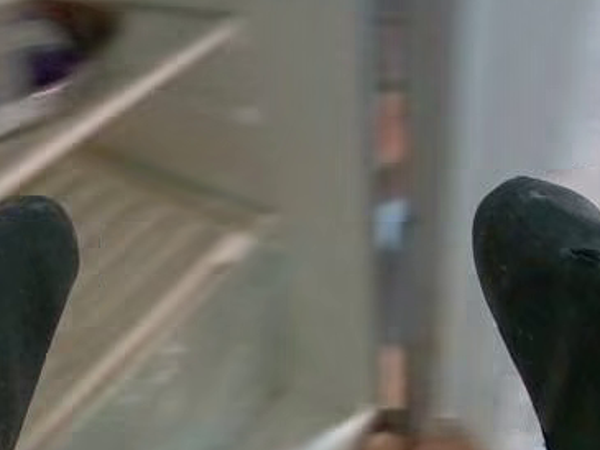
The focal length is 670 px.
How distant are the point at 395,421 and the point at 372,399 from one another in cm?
4.3

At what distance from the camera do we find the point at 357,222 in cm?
54.9

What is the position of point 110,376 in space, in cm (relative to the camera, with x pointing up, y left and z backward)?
(-10.5, 13.1, -45.9)

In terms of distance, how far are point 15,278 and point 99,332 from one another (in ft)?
1.385

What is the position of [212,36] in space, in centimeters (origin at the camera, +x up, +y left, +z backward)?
(13.1, 6.1, -46.0)

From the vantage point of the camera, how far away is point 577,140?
39.7 centimetres

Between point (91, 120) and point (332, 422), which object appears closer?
point (91, 120)

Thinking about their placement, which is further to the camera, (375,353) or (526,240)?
(375,353)

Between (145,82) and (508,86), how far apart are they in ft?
0.723

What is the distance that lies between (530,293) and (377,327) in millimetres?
549

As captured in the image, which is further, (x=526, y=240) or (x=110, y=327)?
(x=110, y=327)

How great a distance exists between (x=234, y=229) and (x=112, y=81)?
19.7 centimetres

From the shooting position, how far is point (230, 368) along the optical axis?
623 millimetres

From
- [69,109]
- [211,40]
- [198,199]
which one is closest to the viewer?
[69,109]

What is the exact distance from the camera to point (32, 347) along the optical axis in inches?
3.31

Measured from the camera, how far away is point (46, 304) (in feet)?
0.295

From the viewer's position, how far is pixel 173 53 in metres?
0.441

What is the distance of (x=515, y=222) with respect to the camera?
96 millimetres

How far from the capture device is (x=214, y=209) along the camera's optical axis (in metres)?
0.583

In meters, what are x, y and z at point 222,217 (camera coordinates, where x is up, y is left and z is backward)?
(0.007, 0.067, -0.576)

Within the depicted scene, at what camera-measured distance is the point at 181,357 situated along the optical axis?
1.776 feet

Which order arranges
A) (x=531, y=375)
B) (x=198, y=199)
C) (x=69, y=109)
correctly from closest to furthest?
(x=531, y=375) → (x=69, y=109) → (x=198, y=199)
